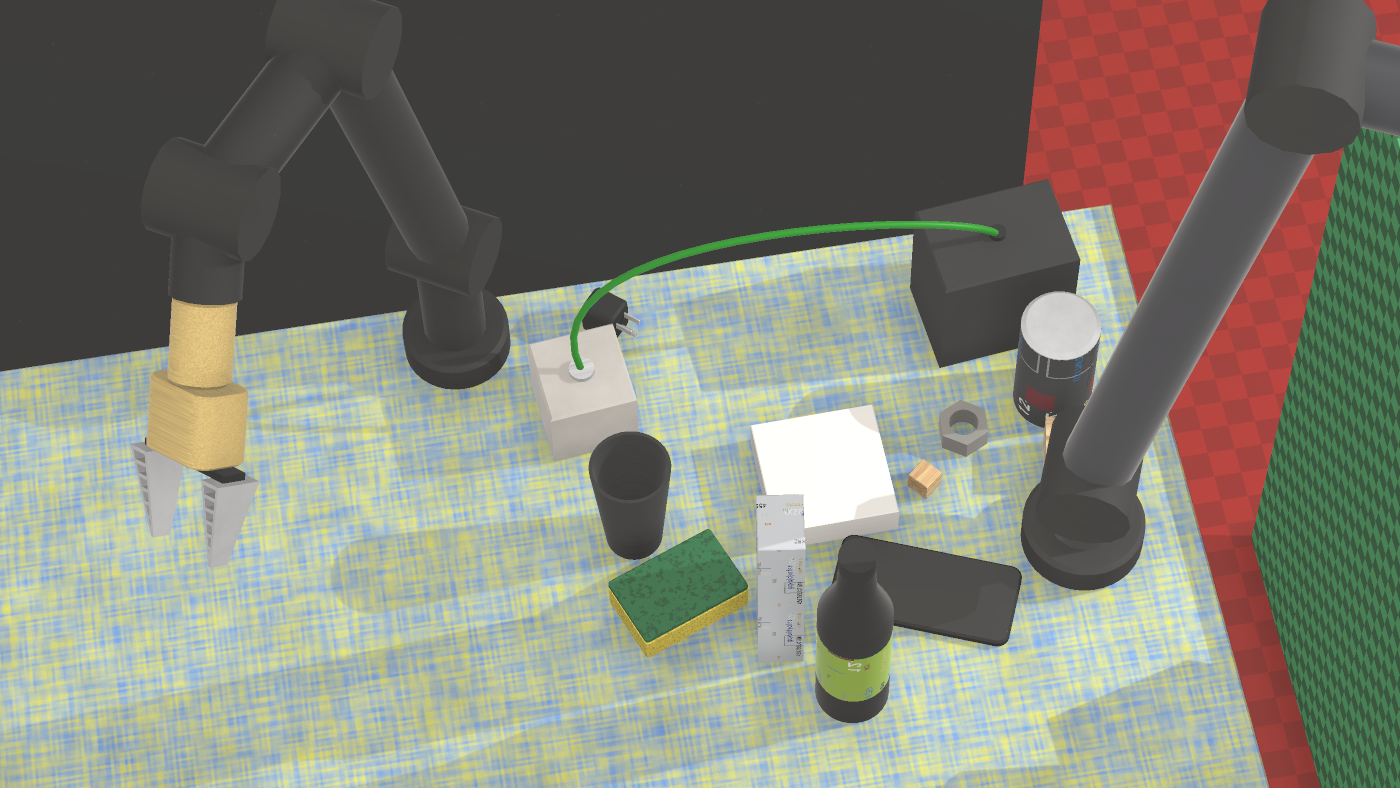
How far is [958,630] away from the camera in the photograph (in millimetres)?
3014

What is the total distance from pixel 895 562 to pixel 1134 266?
3.517 feet

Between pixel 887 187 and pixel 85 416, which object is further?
pixel 887 187

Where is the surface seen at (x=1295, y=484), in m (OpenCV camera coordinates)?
(0.584, 0.089, 3.621)

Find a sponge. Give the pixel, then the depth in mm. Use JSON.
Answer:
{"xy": [678, 593], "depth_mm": 3006}

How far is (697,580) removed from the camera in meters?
3.012

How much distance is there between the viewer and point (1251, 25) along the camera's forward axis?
419.6 cm

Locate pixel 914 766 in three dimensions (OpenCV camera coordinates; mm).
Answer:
(172, 299, 2961)

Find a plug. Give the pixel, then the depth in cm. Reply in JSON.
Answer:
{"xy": [609, 314], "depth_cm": 314.0}

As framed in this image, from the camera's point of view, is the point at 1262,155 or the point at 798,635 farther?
the point at 798,635

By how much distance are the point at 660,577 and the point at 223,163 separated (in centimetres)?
62.2

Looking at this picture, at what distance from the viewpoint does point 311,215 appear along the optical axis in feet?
11.723

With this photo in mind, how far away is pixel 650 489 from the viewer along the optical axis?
304.5 cm

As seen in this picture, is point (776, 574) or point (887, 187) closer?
point (776, 574)

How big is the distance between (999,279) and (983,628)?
0.949ft

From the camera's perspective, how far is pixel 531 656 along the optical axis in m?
3.017

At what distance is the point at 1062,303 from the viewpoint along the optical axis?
3.038 metres

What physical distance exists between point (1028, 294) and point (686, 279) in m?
0.309

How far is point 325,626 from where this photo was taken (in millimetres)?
3034
